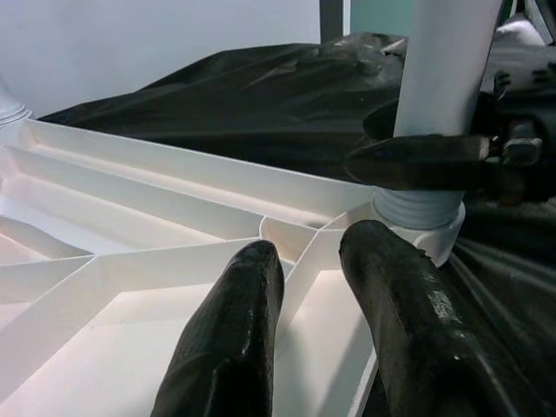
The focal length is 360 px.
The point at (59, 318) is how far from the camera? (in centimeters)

Approx. 17cm

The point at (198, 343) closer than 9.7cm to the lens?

Yes

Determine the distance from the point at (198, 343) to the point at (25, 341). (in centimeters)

Approx. 15cm

